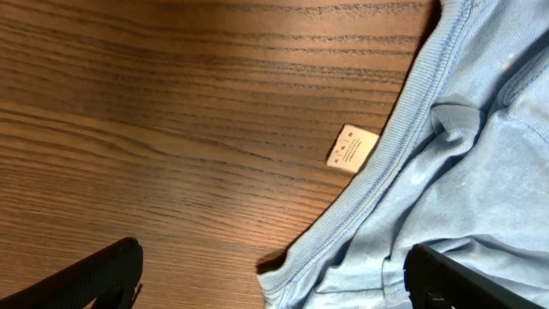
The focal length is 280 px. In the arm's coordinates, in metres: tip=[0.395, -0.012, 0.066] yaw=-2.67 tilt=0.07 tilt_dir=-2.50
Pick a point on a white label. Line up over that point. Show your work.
White label: at (357, 141)
Spot straight below the gripper: (265, 158)
Error right in the picture ≈ 0.053 m
Error up in the picture ≈ 0.010 m
Picture right, in the arm's axes = (cos(yaw), sin(yaw)) = (cos(-2.67), sin(-2.67)) = (-0.891, -0.454)
Picture up, in the arm's axes = (-sin(yaw), cos(yaw)) = (0.454, -0.891)
Move = error right · picture right + error up · picture up = 0.053 · (-0.891, -0.454) + 0.010 · (0.454, -0.891) = (-0.043, -0.033) m
Goal = tip + move = (0.395, -0.012) + (-0.043, -0.033) = (0.352, -0.045) m
Length of the move = √((-0.043)² + (-0.033)²) = 0.054 m
Lined up before the move (within 0.02 m)? 0.054 ≥ 0.02, so no
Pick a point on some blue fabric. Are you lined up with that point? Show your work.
Blue fabric: at (447, 192)
Spot straight below the gripper: (265, 158)
Error right in the picture ≈ 0.109 m
Error up in the picture ≈ -0.018 m
Picture right, in the arm's axes = (cos(yaw), sin(yaw)) = (cos(-2.67), sin(-2.67)) = (-0.891, -0.454)
Picture up, in the arm's axes = (-sin(yaw), cos(yaw)) = (0.454, -0.891)
Move = error right · picture right + error up · picture up = 0.109 · (-0.891, -0.454) + (-0.018) · (0.454, -0.891) = (-0.105, -0.033) m
Goal = tip + move = (0.395, -0.012) + (-0.105, -0.033) = (0.290, -0.045) m
Length of the move = √((-0.105)² + (-0.033)²) = 0.110 m
Lined up (within 0.02 m)? 0.110 ≥ 0.02, so no
